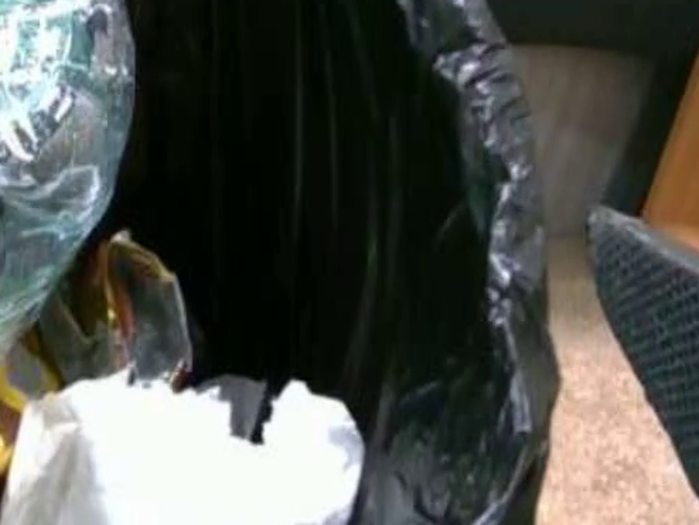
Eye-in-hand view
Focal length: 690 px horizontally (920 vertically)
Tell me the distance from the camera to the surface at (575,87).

690 mm.

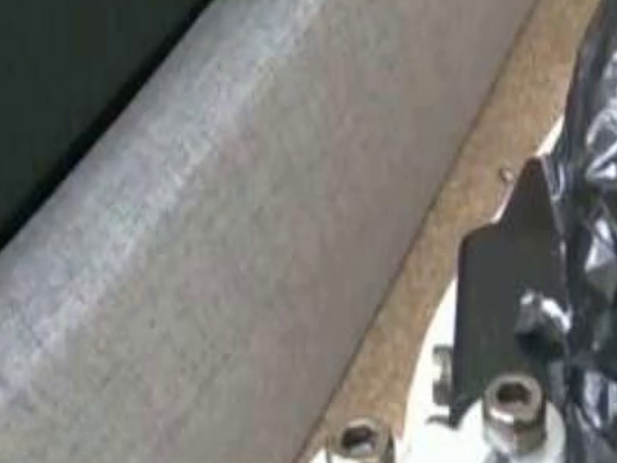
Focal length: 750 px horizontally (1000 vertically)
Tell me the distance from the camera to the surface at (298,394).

406 mm.

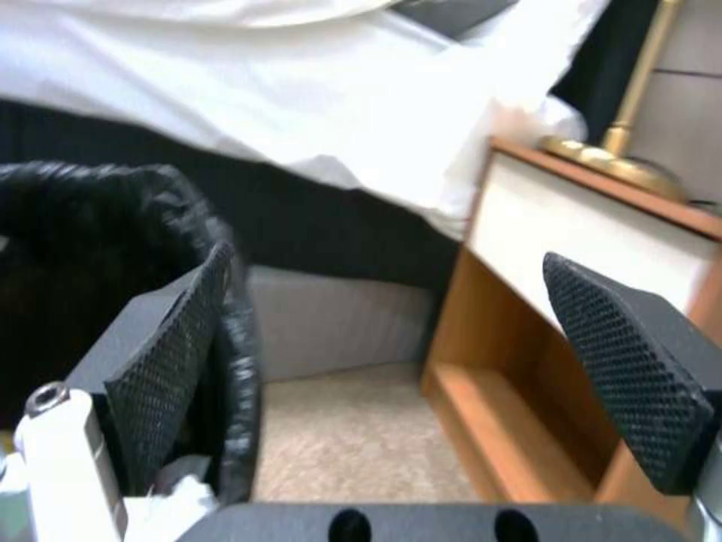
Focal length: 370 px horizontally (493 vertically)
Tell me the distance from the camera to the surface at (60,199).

252 mm.

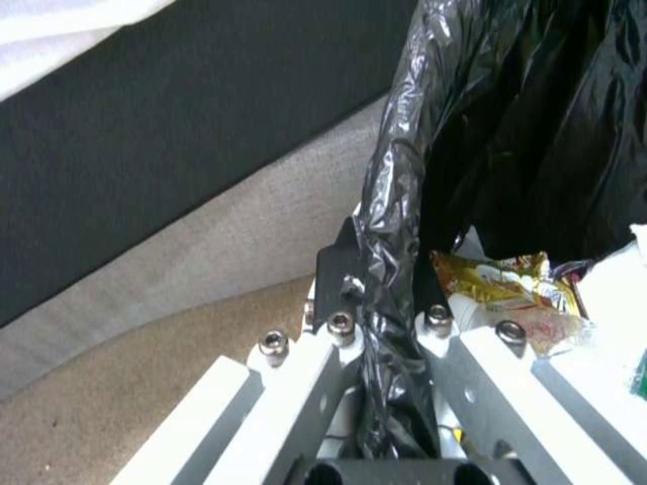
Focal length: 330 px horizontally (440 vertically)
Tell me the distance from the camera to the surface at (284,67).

243 mm.

